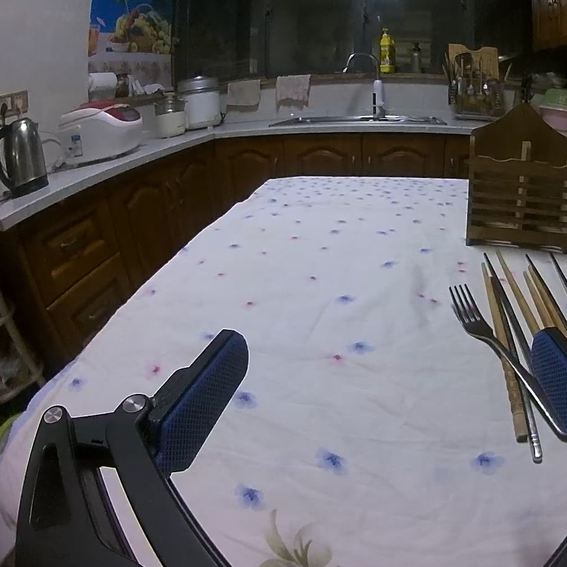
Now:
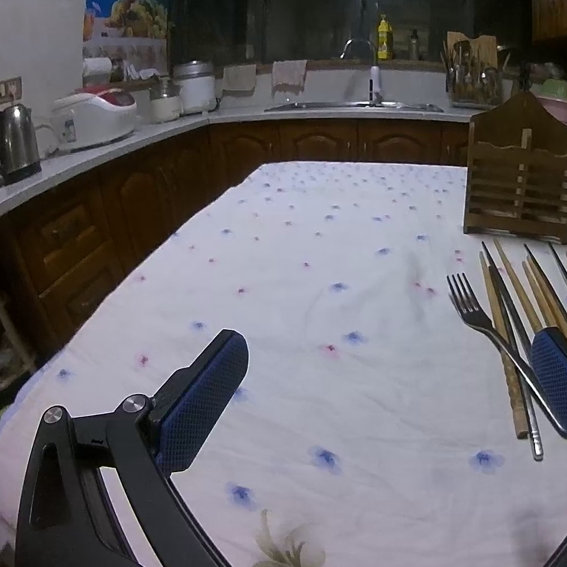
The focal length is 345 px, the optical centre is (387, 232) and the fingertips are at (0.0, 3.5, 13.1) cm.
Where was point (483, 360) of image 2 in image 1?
[484, 364]
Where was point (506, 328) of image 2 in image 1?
[506, 335]
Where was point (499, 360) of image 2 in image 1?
[499, 366]
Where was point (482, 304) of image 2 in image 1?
[483, 313]
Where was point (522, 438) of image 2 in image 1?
[521, 441]
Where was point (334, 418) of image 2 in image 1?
[337, 421]
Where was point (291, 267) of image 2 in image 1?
[297, 280]
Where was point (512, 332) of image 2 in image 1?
[512, 339]
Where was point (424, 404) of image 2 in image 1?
[427, 407]
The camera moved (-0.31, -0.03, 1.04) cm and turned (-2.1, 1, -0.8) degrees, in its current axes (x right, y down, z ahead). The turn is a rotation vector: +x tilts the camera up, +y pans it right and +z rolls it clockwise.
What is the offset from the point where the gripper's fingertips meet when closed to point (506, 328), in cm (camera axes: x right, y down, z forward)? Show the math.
Same point in image 1: (506, 335)
Lens distortion: too large to triangulate
Estimated depth ~ 26.2 cm
Right of the camera ~ 9.7 cm
Down from the camera ~ 7.8 cm
Offset = (right, down, depth) - fingertips = (9.7, 7.8, 26.2) - (0.0, 3.5, 13.1) = (9.7, 4.3, 13.1) cm
Between the fingers? no
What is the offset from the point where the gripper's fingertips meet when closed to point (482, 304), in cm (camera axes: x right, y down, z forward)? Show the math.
Same point in image 1: (483, 313)
Lens distortion: small
Corrected for the turn = (483, 313) rotated by (2.1, -1, 0.8) degrees = (475, 301)
Shift in x = 475 - 482 = -7 px, too small to triangulate
Estimated depth ~ 29.3 cm
Right of the camera ~ 8.4 cm
Down from the camera ~ 6.4 cm
Offset = (right, down, depth) - fingertips = (8.4, 6.4, 29.3) - (0.0, 3.5, 13.1) = (8.4, 2.9, 16.2) cm
Between the fingers? no
